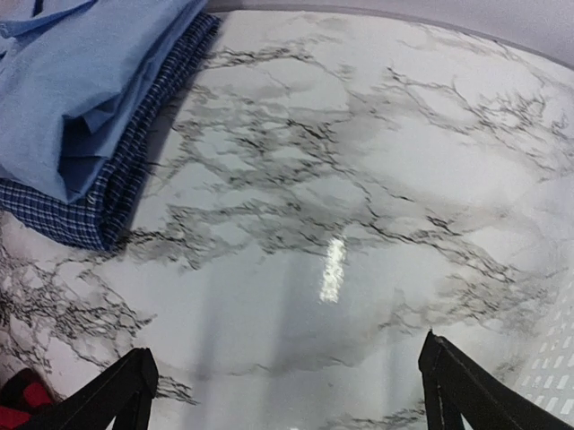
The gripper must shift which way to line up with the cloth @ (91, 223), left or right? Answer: Left.
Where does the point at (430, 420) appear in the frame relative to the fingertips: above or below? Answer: Below.
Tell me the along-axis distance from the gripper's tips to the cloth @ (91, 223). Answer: 7.3 cm.
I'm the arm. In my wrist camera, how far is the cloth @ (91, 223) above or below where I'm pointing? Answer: 1.6 cm up.
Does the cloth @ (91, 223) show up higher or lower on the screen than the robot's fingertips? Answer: Higher.
